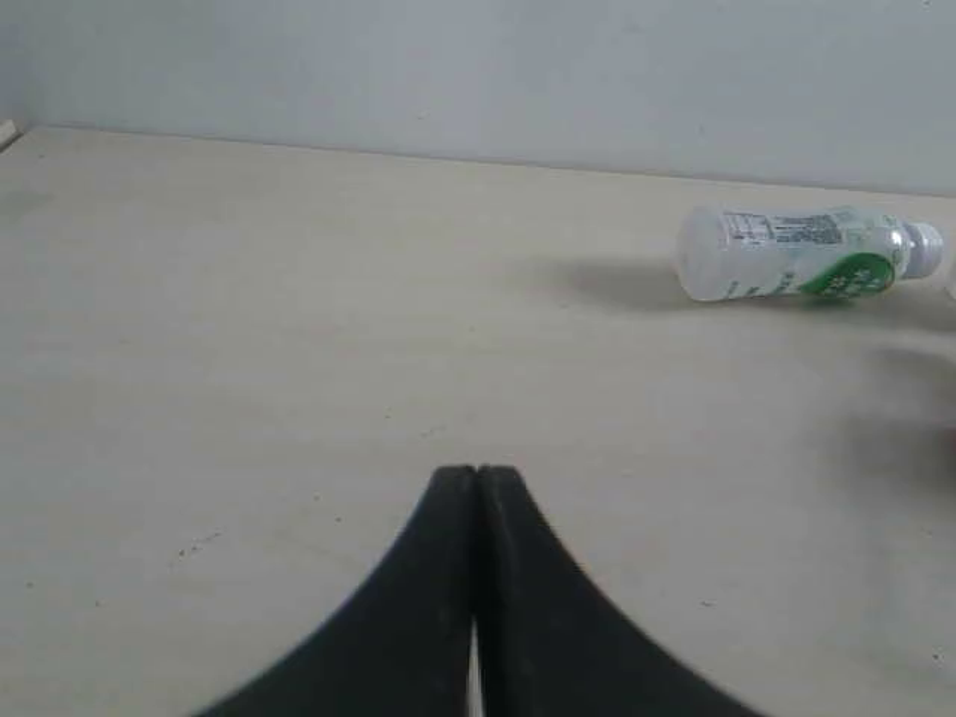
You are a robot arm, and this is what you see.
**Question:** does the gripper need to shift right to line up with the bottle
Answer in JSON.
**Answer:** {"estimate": true}

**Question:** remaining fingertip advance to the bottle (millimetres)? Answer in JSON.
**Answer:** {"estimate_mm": 365}

